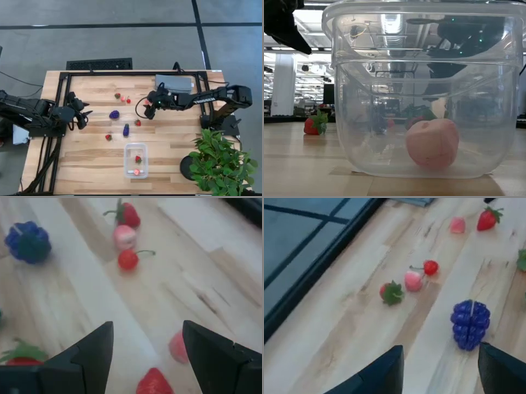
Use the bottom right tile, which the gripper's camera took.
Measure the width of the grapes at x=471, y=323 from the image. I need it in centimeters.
4.6 centimeters
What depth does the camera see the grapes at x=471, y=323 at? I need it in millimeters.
277 millimeters
